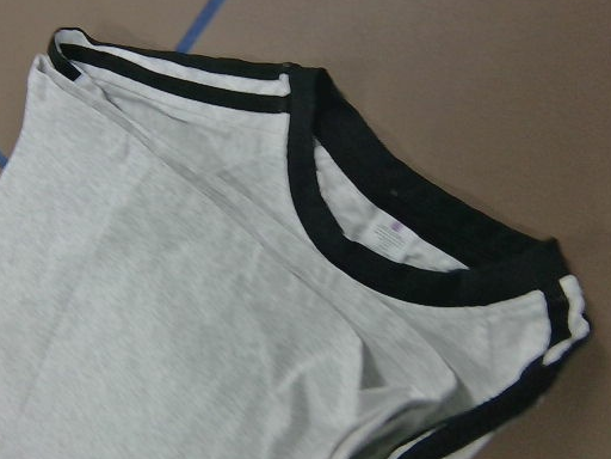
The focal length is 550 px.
Q: Depth of point (161, 126) from the viewer in centimeters? Number only.
A: 37.1
Q: what is distance of point (437, 84) to the camera
Report lengths in centimeters. Number only.
A: 30.5
Q: How far apart are point (161, 126) and point (134, 409) in real space, point to point in centimeters? Number only.
A: 19.6
Q: Please give distance of point (365, 44) from point (1, 200). Report lengths in centimeters. Number only.
A: 30.6
Q: Estimate, in the real 3D scene, the distance from point (437, 84) to point (140, 35). Report lengths in centimeters. Number only.
A: 20.8
Q: how far away is point (134, 409) from the camera in this shot
Report lengths in centimeters. Number only.
A: 38.2
Q: Does the gap between the lens and point (315, 197) exceed 61 cm? Write 1 for yes and 0 for no.
A: 0
Q: Camera-wise, point (140, 35) or point (365, 44), which is closer?
A: point (365, 44)
